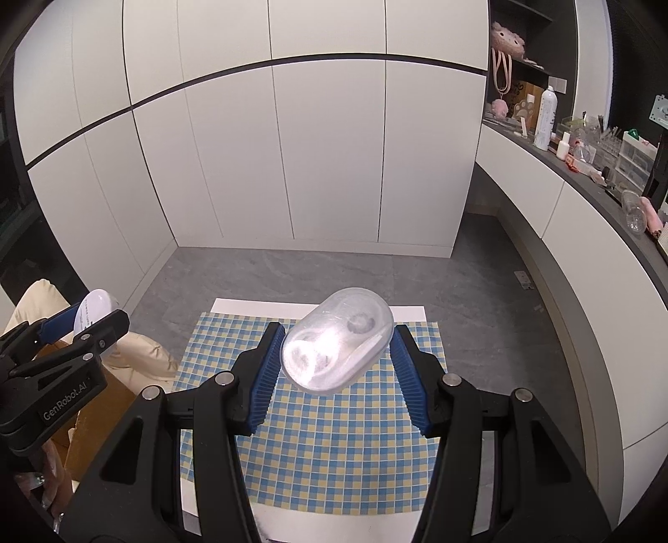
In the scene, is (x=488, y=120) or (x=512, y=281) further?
(x=512, y=281)

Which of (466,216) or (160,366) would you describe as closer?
(160,366)

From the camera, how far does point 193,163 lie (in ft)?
3.778

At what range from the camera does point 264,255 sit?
1461 millimetres

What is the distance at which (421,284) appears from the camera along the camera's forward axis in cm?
126.4

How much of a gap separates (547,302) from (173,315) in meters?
2.039

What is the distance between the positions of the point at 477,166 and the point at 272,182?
1.386 metres

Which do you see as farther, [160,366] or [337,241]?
[337,241]

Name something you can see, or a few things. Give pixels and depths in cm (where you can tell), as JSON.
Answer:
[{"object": "white table", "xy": [261, 308], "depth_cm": 61.3}, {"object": "white compact", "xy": [94, 307]}, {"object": "checked cloth", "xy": [334, 447], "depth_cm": 37.3}, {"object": "dark counter", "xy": [591, 194]}, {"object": "clear oval plastic case", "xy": [336, 341]}]

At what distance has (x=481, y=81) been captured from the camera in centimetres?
74.1

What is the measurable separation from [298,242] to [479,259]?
107.5 cm

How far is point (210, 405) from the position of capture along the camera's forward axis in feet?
0.190

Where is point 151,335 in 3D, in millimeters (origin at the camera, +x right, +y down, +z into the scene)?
(-952, 367, 1051)

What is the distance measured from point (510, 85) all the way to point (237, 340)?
5.250 feet

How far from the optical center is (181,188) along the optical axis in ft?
4.145

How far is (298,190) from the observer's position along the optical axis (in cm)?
122.3

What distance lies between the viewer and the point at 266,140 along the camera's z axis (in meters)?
1.058

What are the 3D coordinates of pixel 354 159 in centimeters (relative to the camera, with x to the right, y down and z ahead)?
(8.7, -46.8, 108.8)
